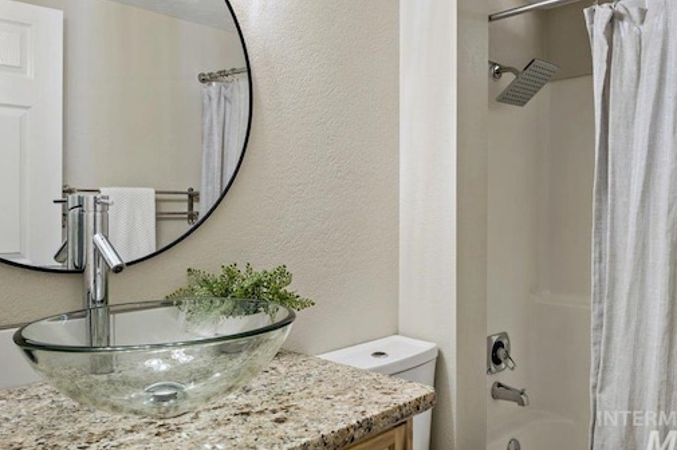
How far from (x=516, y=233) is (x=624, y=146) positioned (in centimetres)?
95

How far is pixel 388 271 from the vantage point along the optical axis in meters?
1.91

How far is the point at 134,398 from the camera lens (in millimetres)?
855

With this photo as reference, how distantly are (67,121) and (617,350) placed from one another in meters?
1.59

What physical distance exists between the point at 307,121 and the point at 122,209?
0.61m

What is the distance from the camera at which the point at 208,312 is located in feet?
3.95

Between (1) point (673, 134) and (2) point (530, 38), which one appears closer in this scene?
(1) point (673, 134)

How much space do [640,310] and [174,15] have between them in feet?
4.95

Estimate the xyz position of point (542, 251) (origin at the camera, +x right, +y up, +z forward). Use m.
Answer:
(1.00, -0.13, 2.74)

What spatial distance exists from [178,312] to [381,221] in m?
0.85

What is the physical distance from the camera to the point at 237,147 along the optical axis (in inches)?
57.3

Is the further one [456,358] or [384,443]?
[456,358]

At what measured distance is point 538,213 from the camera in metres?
2.74

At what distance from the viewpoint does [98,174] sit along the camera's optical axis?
1208 mm

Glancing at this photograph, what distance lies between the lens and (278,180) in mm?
1563

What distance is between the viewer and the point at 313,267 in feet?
5.44

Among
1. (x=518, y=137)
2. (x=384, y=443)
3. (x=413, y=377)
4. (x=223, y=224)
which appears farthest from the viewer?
(x=518, y=137)

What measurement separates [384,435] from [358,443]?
0.06 metres

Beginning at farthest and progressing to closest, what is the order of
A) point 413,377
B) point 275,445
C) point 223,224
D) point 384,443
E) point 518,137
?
point 518,137 > point 413,377 > point 223,224 > point 384,443 > point 275,445

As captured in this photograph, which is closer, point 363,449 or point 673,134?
point 363,449

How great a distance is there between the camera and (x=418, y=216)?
6.21 feet

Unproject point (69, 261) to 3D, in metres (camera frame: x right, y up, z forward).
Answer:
(-0.55, -0.07, 1.15)

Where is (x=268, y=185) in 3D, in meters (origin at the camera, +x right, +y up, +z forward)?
(-0.19, 0.11, 1.54)
